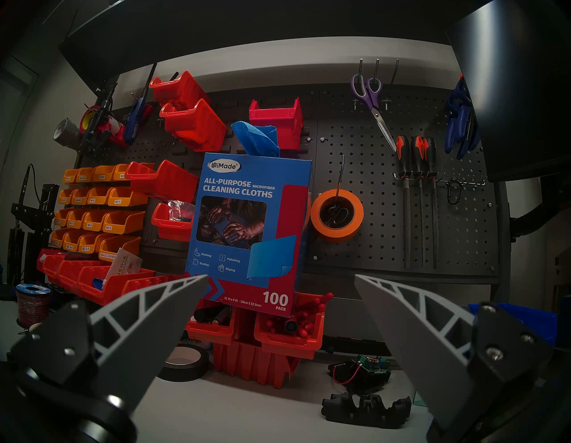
Along the optical axis, the point at (x=209, y=95) is offset behind the point at (x=255, y=122) by twenty centimetres.
Seen from the camera, the notched black strip located at (x=366, y=408) lies at a depth of twenty-six centimetres.
The point at (x=375, y=157) has a depth from the camera of fifty-two centimetres.
The point at (x=473, y=68) sits thirty-one centimetres from the camera.
